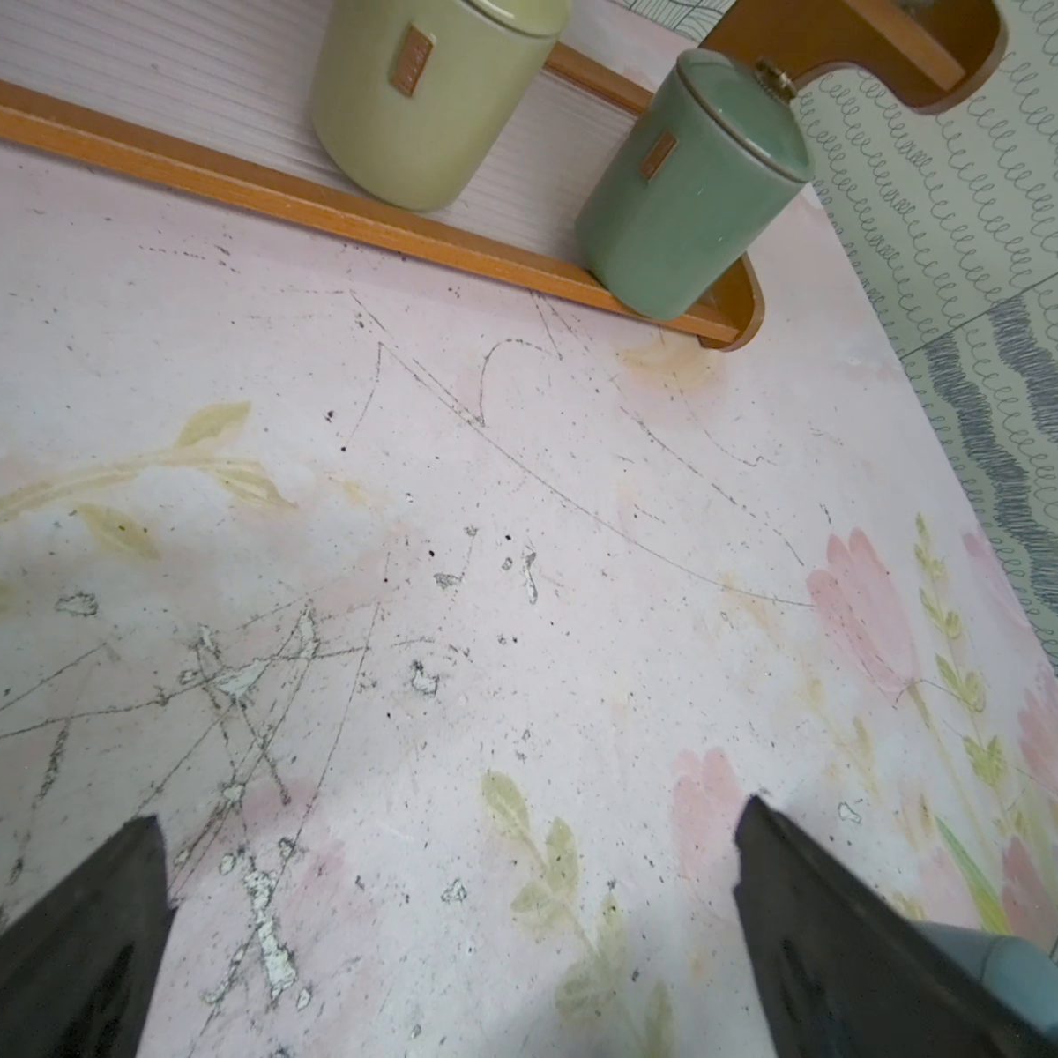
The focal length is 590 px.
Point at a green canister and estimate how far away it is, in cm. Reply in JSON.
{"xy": [706, 170], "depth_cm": 25.6}
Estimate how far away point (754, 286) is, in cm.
35.9
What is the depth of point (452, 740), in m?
0.213
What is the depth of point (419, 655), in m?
0.218
